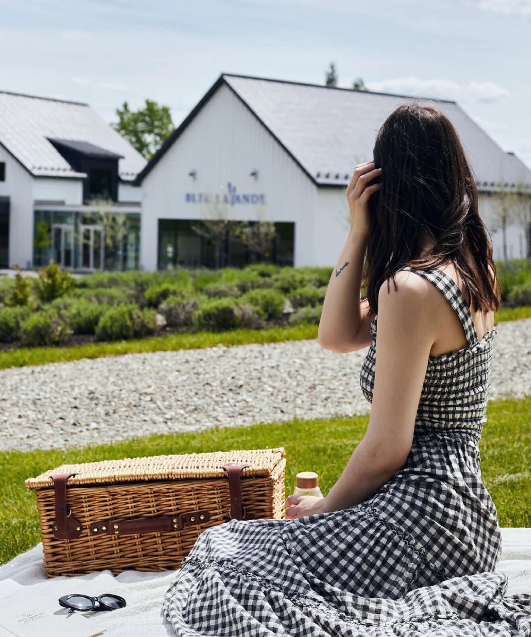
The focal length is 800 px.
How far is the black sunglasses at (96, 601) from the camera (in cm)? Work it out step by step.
Edge pixels: (58, 603), (125, 602)
True size ≈ 22.1 cm
Size in the image = √((125 − 58)² + (603 − 602)²) = 67 px
Distance = focal length × true size / size in the image = 800 × 22.1 / 67 = 263.9 cm
